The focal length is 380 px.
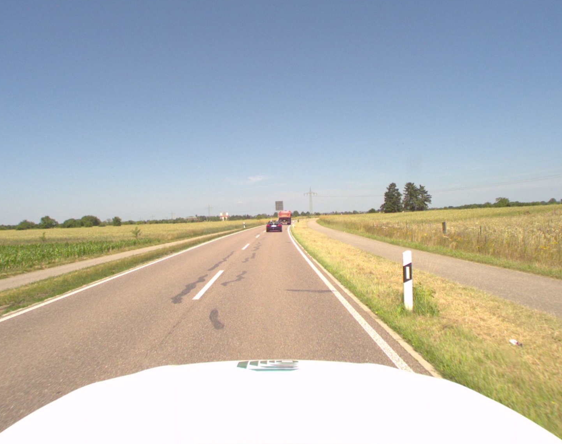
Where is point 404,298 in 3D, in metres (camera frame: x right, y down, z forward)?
(1.91, 1.18, 6.02)

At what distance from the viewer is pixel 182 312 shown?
6.22 metres

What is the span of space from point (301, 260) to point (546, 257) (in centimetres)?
811

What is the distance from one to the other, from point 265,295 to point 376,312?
7.64ft

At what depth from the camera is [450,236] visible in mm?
21098

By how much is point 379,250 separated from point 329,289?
1328cm

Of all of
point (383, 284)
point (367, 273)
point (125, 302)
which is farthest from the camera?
point (367, 273)

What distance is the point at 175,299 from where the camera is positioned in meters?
7.18

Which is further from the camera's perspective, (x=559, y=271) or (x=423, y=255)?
(x=423, y=255)

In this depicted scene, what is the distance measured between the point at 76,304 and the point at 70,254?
17.9m

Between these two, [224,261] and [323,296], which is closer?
[323,296]

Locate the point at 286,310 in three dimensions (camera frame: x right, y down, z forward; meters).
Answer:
(0.07, 1.46, 6.37)

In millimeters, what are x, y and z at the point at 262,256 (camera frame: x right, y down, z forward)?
(-784, 1382, 15225)

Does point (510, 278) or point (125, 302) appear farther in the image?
point (510, 278)

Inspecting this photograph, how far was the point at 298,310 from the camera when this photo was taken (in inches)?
247

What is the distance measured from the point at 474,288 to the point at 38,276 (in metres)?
14.8

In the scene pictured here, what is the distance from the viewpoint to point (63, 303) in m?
7.02

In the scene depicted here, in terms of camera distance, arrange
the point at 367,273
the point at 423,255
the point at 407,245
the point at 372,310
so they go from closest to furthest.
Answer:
the point at 372,310 < the point at 367,273 < the point at 423,255 < the point at 407,245

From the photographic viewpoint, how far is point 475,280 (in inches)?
422

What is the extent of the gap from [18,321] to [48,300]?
59.7 inches

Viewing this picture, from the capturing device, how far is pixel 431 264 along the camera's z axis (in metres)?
14.1

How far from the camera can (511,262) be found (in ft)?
42.2

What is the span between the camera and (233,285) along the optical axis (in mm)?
8726
